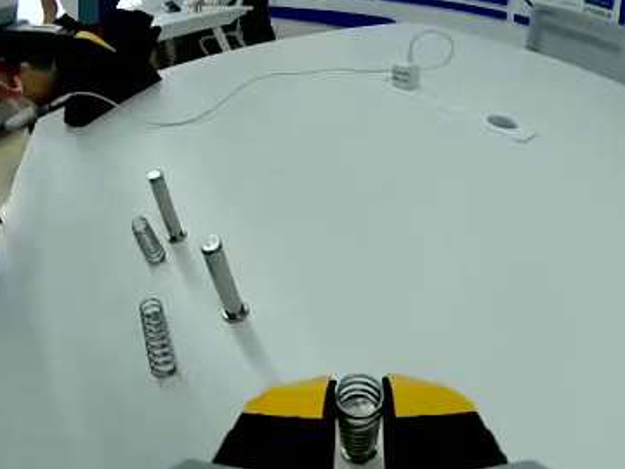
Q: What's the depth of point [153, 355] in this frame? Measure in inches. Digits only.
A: 7.7
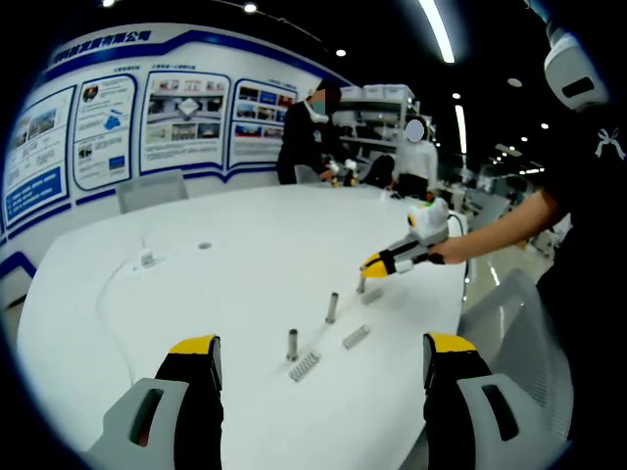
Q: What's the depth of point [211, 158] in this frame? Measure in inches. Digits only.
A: 75.4
